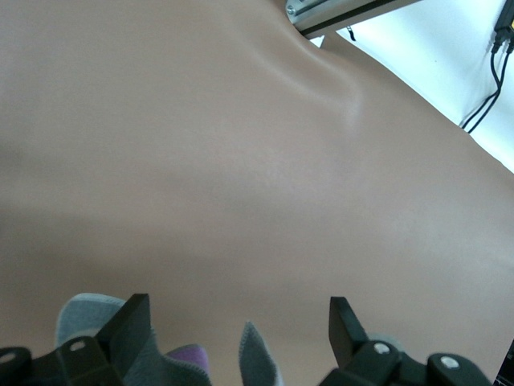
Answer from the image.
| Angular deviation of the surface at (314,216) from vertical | 90 deg |
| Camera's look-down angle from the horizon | 61 deg |
